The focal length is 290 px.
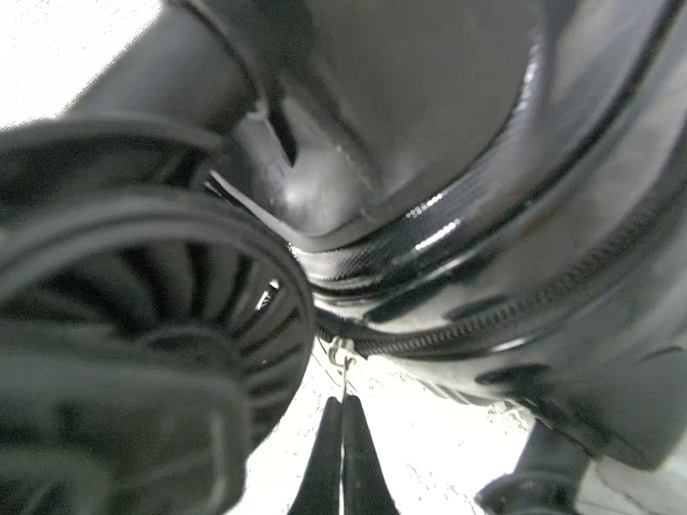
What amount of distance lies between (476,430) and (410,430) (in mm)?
45

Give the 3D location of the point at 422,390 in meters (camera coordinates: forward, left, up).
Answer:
(0.203, -0.055, -0.086)

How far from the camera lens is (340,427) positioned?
0.079 metres

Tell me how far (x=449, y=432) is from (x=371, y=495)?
13.8 centimetres

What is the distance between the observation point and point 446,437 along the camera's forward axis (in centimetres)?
17.4

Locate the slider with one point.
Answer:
(338, 348)

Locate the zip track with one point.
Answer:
(500, 316)

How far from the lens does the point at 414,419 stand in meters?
0.195

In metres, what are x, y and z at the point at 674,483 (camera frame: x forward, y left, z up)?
(0.107, -0.120, -0.077)

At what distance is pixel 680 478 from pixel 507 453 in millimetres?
60

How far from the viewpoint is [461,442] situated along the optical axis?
16.6 centimetres

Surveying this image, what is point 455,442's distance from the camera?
0.554 ft

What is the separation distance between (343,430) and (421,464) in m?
0.129

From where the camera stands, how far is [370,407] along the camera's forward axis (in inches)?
9.02

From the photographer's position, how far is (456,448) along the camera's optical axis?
0.167m

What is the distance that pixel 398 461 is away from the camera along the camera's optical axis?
18.7 cm
